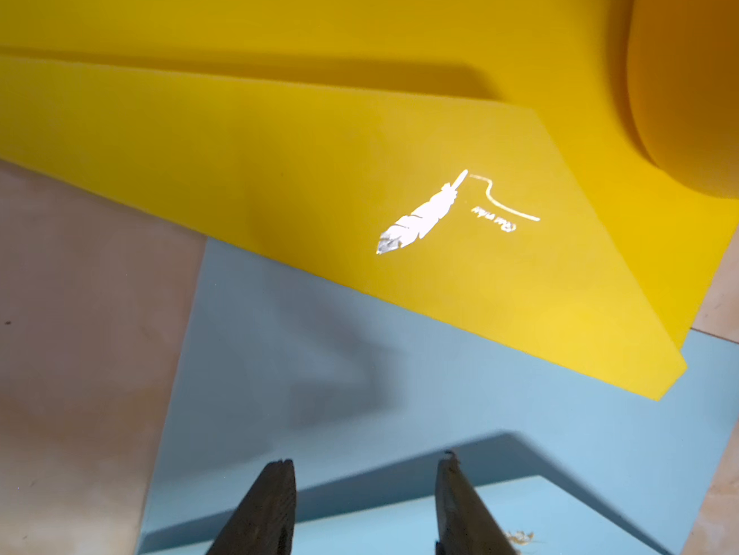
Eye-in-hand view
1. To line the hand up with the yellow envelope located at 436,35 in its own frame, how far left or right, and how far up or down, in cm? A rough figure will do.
The alignment correction needed for the yellow envelope located at 436,35 in gripper coordinates is 2 cm to the right and 9 cm up.
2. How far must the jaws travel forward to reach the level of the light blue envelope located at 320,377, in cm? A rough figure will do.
Looks like 2 cm.
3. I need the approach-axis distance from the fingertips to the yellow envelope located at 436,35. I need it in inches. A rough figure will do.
Roughly 2 in.
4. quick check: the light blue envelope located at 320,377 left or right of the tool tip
Left.
